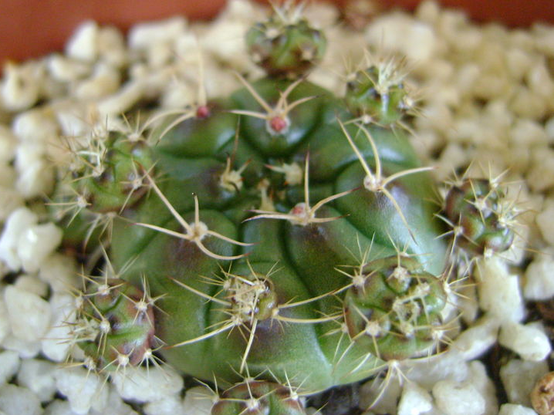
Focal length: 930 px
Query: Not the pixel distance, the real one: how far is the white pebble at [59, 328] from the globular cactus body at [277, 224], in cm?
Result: It's about 3.4 centimetres.
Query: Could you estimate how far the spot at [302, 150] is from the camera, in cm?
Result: It's 11.0 centimetres away.
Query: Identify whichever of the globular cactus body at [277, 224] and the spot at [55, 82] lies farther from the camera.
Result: The spot at [55, 82].
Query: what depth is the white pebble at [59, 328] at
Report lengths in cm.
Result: The camera is 11.8 centimetres from the white pebble at [59, 328].
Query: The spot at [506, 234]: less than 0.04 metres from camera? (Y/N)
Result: N.
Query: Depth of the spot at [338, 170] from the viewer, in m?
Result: Depth: 0.107 metres.
